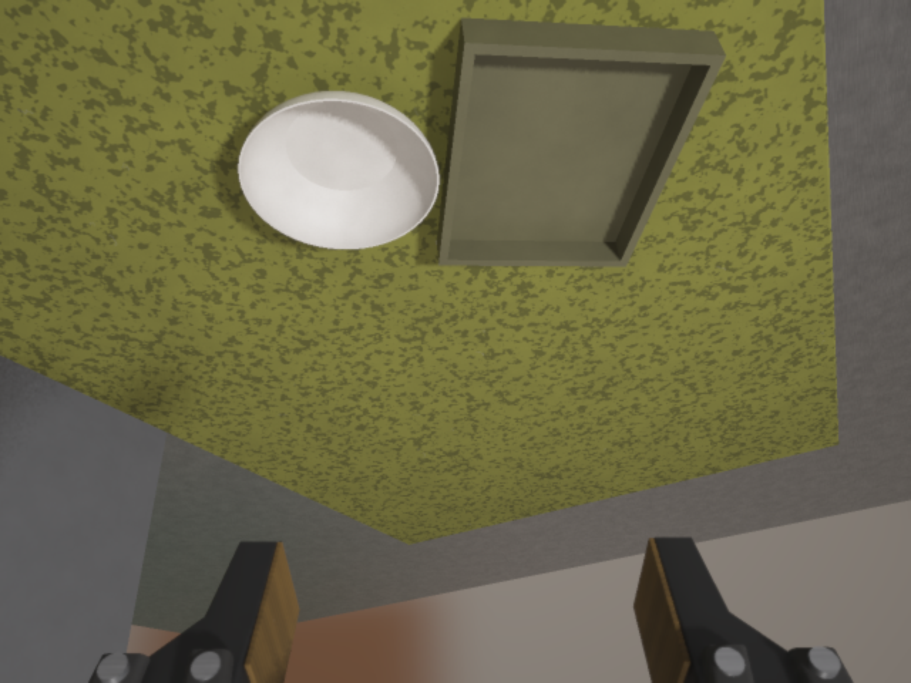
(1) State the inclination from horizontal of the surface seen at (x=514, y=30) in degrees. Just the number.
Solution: 90
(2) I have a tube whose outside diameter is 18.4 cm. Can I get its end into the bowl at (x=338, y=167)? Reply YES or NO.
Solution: NO.
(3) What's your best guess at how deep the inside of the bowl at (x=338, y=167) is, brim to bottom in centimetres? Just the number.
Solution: 2.6
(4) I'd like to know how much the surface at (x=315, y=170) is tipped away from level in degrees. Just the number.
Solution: 0
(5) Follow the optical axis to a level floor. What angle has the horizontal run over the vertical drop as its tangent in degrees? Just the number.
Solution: 56
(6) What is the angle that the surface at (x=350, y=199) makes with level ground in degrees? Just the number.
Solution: 36
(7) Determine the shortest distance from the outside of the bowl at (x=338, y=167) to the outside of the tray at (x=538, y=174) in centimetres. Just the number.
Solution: 0.8
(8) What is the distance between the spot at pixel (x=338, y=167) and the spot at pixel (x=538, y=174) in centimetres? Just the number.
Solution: 11.4
